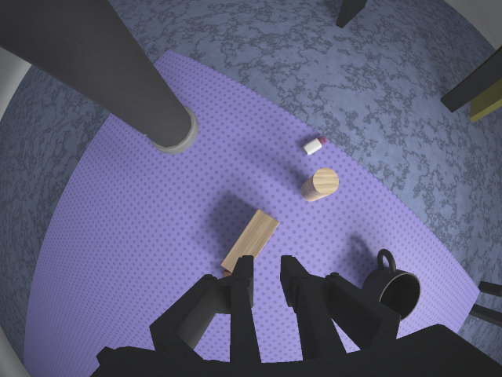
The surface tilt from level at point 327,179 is 0 degrees.
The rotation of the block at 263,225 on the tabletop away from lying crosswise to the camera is 57 degrees.
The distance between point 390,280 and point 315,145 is 231 millimeters.
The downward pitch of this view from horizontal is 81 degrees.
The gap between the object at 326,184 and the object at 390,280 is 125 millimeters.
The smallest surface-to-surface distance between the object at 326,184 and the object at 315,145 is 41 millimeters.
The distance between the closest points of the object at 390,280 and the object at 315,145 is 185 millimeters.
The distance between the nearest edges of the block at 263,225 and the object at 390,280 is 163 millimeters.
